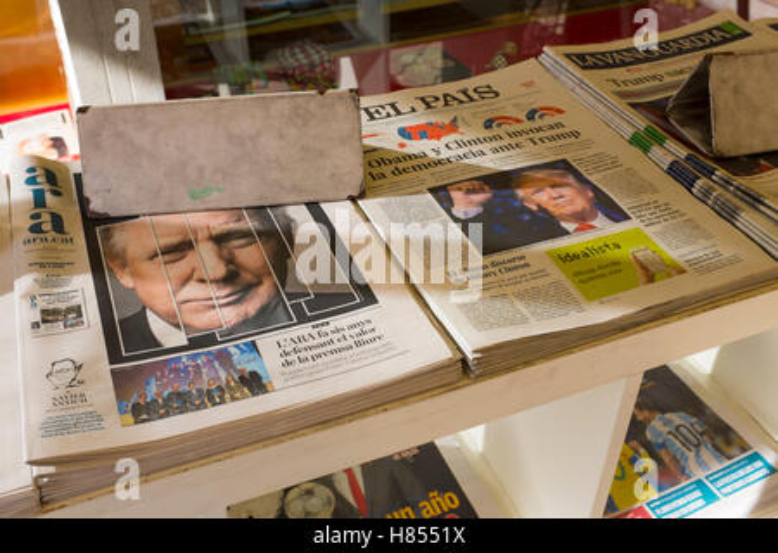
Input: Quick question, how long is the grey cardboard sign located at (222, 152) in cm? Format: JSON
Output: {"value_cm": 19.5}
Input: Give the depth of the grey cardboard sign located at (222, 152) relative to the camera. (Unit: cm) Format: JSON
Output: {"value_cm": 77.3}
